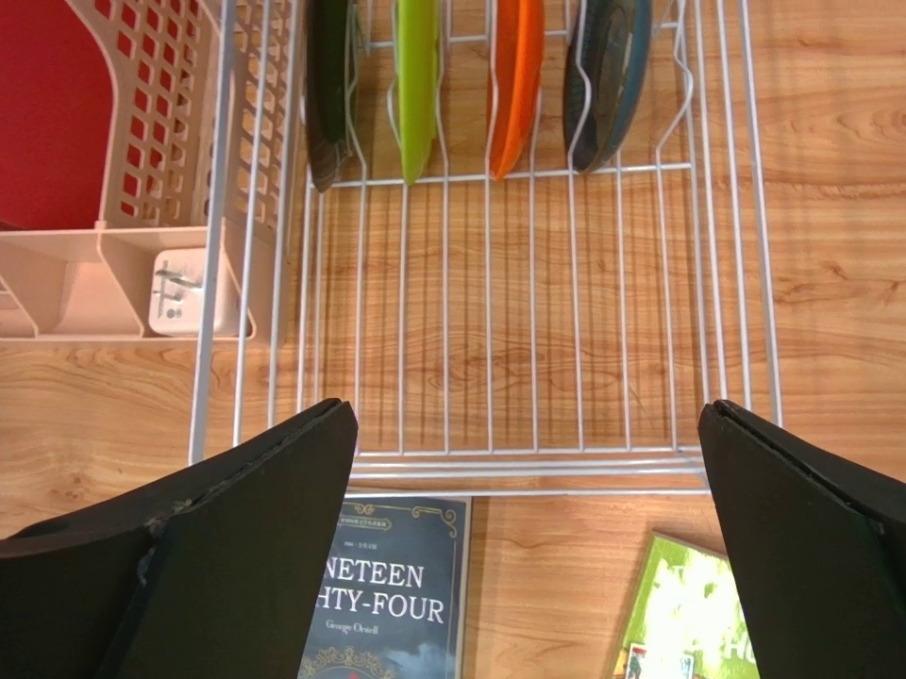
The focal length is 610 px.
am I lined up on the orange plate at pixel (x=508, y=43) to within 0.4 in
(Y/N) N.
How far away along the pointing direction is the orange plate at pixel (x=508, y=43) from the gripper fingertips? 24.1 cm.
